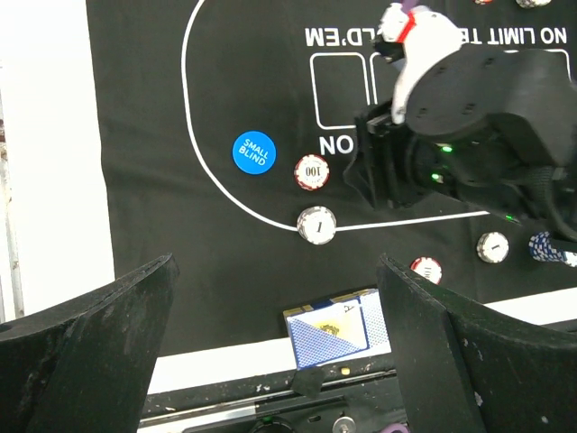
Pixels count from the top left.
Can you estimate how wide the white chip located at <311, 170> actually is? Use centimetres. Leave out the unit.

4.1

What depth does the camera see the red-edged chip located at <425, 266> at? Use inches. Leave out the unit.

17.6

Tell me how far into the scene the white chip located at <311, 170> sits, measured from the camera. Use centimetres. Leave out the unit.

41.8

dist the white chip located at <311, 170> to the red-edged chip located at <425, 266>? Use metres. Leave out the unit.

0.191

